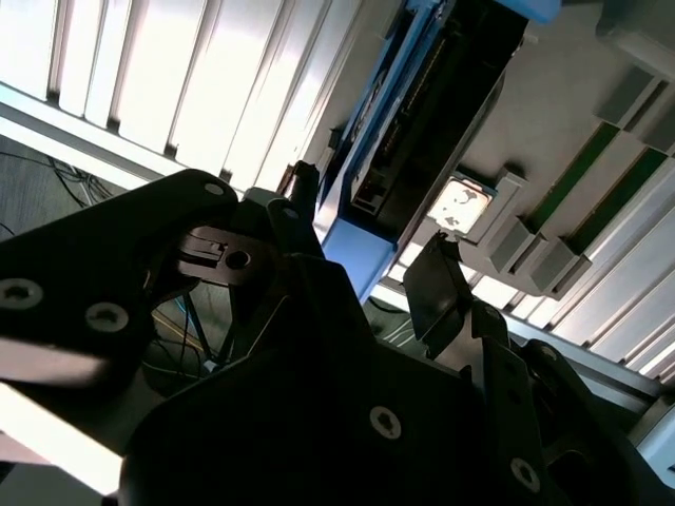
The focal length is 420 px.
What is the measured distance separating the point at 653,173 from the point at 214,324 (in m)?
1.347

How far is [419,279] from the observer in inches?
5.74

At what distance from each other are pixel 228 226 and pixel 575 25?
0.780ft

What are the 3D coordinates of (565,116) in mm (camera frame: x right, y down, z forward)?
(140, -82, 252)

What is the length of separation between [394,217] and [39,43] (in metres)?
0.262

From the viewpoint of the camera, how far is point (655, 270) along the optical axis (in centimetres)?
30.6

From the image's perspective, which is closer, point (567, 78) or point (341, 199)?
point (341, 199)

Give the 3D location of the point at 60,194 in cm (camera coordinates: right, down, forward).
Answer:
(-81.5, -16.8, 122.4)

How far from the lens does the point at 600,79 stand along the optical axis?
0.242 meters

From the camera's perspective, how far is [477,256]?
11.76 inches

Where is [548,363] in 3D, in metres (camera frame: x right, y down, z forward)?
(0.057, 0.030, 0.110)

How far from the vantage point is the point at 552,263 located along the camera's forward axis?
28.6 cm

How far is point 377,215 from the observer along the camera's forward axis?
12.8cm

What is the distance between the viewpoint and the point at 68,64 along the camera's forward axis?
25.8cm

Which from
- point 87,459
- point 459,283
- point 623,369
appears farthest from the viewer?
point 623,369

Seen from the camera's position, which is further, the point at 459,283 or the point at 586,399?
the point at 459,283

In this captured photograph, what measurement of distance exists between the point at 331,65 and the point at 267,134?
0.196 ft

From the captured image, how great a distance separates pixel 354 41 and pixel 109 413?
0.237 meters

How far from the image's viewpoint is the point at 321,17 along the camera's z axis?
23.9 cm

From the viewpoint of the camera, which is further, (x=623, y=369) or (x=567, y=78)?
(x=623, y=369)

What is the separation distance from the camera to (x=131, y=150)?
282 millimetres

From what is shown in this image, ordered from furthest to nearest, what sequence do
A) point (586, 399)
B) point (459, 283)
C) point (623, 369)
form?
point (623, 369), point (459, 283), point (586, 399)

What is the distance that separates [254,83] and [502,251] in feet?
0.645
